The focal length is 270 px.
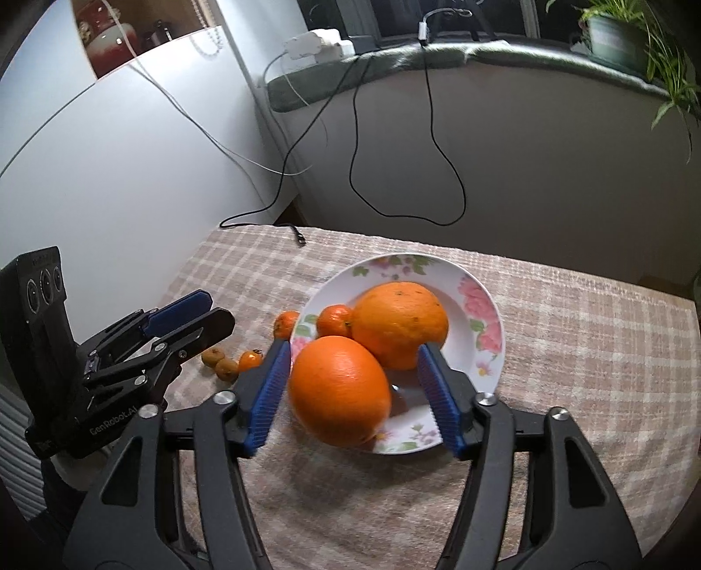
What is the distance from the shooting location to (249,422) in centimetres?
6.9

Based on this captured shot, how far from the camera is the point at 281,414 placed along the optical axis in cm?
22.3

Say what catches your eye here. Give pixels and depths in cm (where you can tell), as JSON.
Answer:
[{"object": "white plate", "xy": [486, 307], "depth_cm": 20.2}, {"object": "mandarin", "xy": [334, 321], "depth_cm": 22.3}, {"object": "beige-and-white checked cloth", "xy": [592, 373]}]

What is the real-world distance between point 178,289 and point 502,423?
0.475 metres

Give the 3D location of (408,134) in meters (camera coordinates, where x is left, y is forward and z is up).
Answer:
(-0.107, 0.455, 0.271)

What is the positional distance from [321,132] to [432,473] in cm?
60.1

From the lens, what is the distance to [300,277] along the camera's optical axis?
32.8 centimetres

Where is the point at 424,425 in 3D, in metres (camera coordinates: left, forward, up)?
(-0.052, 0.167, -0.106)

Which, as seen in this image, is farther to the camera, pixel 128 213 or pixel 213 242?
pixel 213 242

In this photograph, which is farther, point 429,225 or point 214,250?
point 429,225

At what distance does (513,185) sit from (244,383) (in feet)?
1.781

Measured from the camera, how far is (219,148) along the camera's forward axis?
1.553 ft

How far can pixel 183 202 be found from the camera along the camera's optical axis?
432 millimetres

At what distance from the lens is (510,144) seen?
37.7 cm

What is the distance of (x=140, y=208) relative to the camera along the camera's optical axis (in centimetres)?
35.3

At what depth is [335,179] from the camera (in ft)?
2.047

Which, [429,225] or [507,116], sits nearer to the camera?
[507,116]

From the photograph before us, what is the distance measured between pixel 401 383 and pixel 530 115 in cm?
45.1
